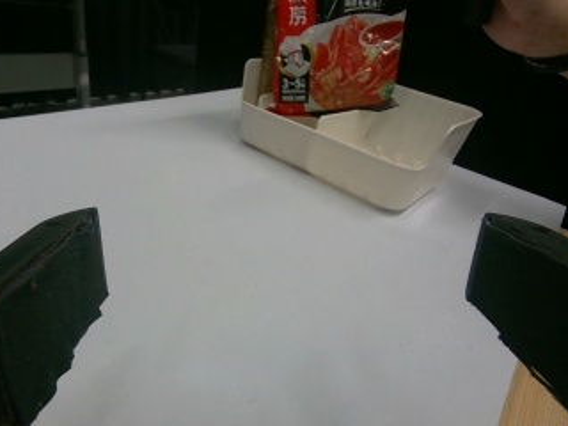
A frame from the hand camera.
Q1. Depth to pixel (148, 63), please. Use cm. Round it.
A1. 231 cm

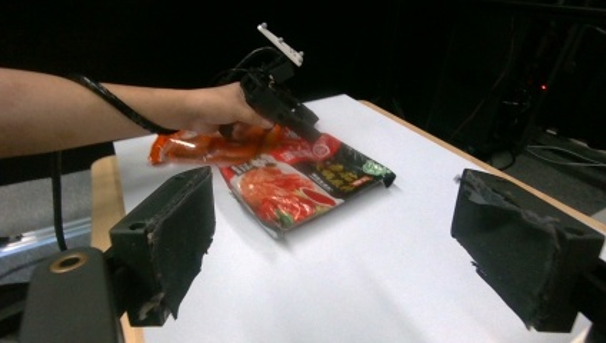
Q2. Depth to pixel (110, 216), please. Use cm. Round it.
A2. 41 cm

